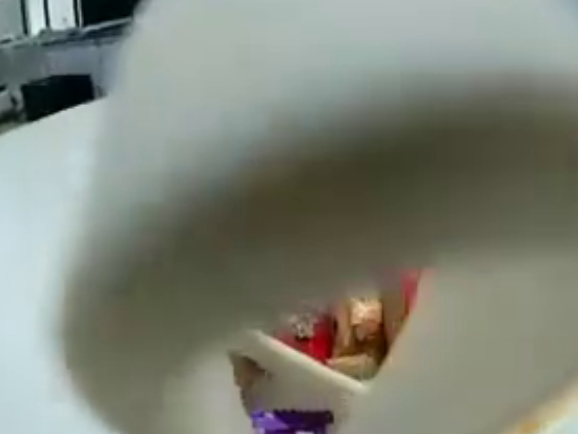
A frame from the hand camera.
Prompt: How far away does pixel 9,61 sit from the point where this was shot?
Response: 353 cm

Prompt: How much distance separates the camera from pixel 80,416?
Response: 14 cm

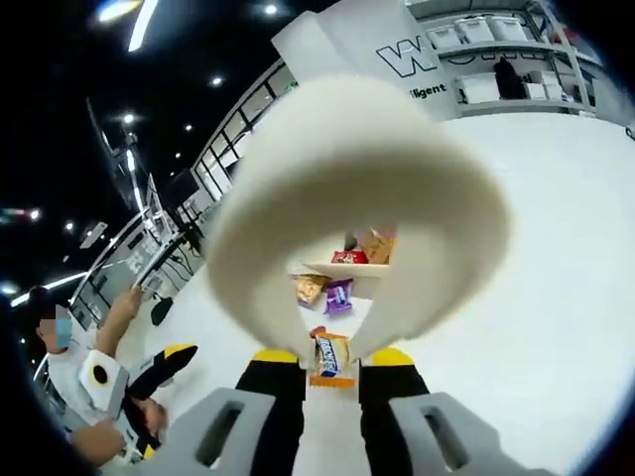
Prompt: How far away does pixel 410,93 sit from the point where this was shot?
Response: 179 cm

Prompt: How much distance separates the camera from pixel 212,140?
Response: 417 cm

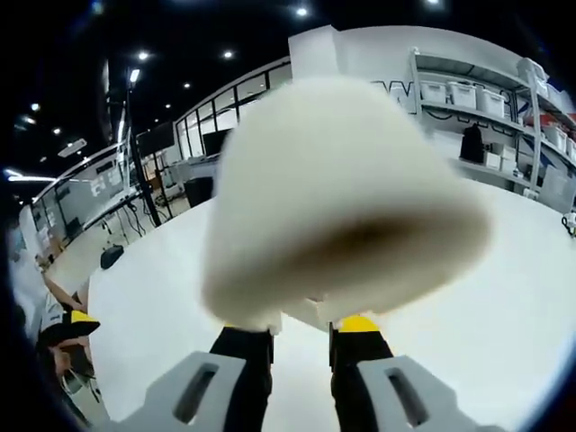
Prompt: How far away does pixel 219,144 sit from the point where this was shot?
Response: 242 cm

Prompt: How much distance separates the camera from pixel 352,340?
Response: 7 cm

